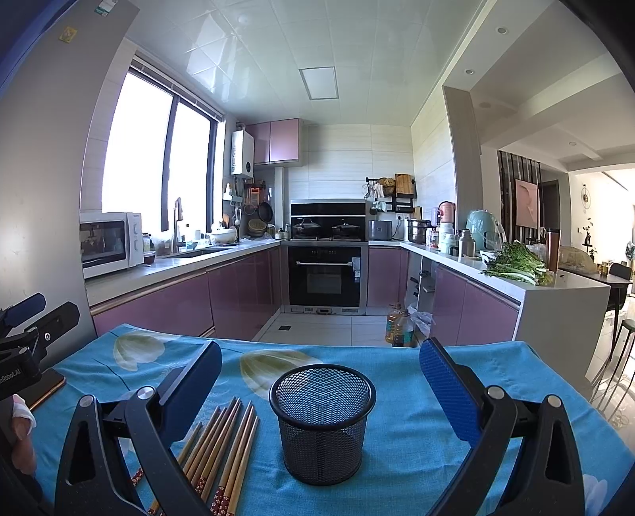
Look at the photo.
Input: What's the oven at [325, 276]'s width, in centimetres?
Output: 90.3 cm
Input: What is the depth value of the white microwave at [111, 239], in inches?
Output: 28.4 in
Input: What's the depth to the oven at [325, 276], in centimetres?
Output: 257.4 cm
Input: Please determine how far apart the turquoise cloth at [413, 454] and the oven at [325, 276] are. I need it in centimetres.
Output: 238.3 cm
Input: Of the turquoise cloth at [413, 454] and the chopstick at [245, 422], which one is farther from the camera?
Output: the chopstick
